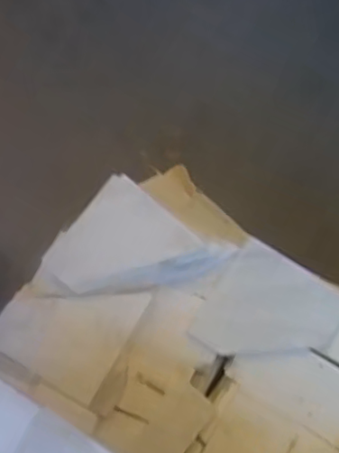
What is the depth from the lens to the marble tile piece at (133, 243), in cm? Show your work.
Opposite edges: (46, 251), (235, 251)
Physical size parallel to the image plane ≈ 21.5 cm
Size in pixels = 235 - 46 = 189 px
Focal length ≈ 610 px
Distance = focal length × physical size / size in pixels = 610 × 21.5 / 189 = 69.4 cm
